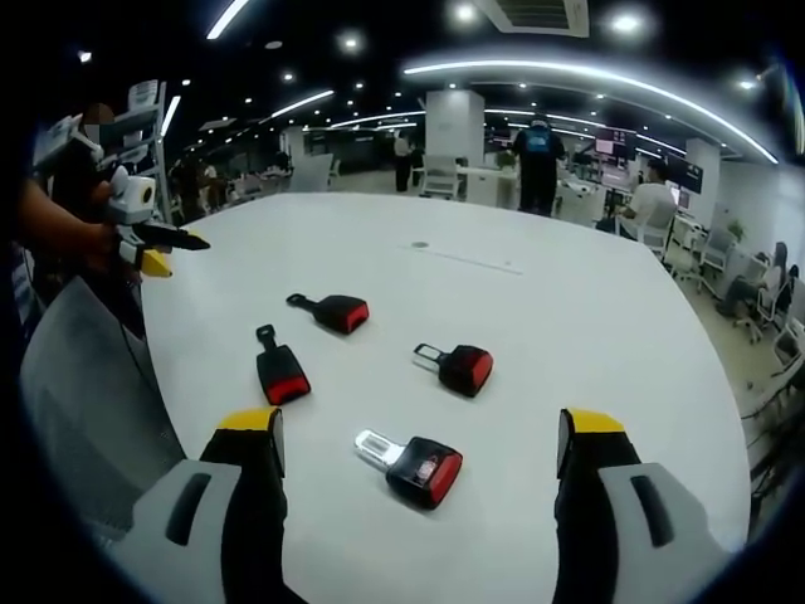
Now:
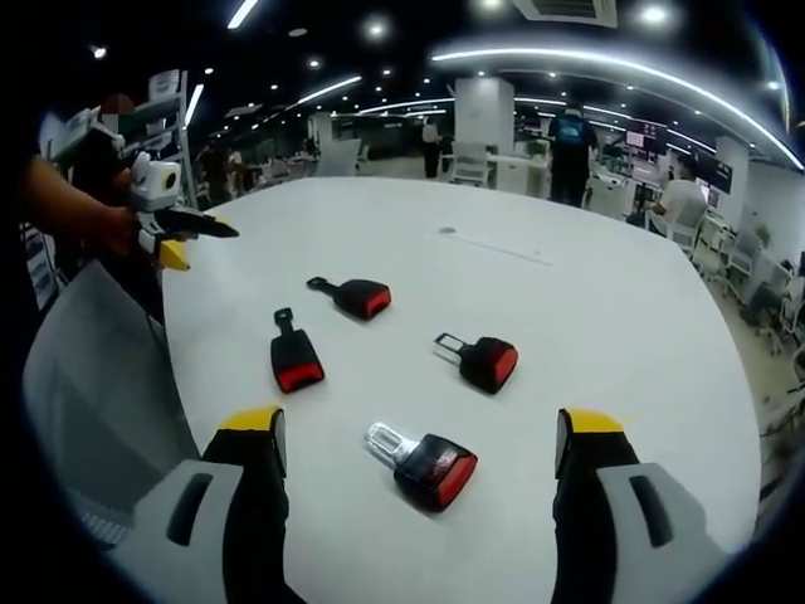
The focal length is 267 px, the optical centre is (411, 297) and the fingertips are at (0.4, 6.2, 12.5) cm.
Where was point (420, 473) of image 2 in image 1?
[410, 473]
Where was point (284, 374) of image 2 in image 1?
[272, 388]
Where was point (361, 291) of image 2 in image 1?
[340, 306]
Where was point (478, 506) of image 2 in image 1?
[467, 502]
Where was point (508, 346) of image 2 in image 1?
[483, 352]
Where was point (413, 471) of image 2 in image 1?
[404, 472]
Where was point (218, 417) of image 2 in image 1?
[209, 425]
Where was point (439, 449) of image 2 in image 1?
[427, 450]
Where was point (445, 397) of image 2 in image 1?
[426, 402]
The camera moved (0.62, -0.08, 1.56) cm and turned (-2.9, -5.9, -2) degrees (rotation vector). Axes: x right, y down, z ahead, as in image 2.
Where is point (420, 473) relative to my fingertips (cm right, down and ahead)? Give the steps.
Same point in image 1: (410, 473)
Lens distortion: large, but it has little effect on this depth
Corrected for the turn = (410, 473) rotated by (2.9, 5.9, 2) degrees = (431, 455)
Shift in y = 455 − 473 = -18 px
Pixels from centre = 455 − 297 = 158 px
Depth = (focal length × move down − pixels from centre × move ahead) / shift = (267 × (-0.08) − 158 × 1.56) / (-18) = (-21.36 − 246.48) / (-18) = -267.84 / (-18) = 14.9 cm
Right of the camera ≈ 0.6 cm
Down from the camera ≈ 11.7 cm
Offset = (right, down, depth) − fingertips = (0.6, 11.7, 14.9) − (0.4, 6.2, 12.5) = (0.2, 5.5, 2.4) cm
Between the fingers? no
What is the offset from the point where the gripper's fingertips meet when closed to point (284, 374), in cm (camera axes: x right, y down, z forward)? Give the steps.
Same point in image 1: (272, 388)
Lens distortion: too large to triangulate
Estimated depth ≈ 23.8 cm
Right of the camera ≈ -12.7 cm
Down from the camera ≈ 7.7 cm
Offset = (right, down, depth) − fingertips = (-12.7, 7.7, 23.8) − (0.4, 6.2, 12.5) = (-13.1, 1.5, 11.3) cm
Between the fingers? no
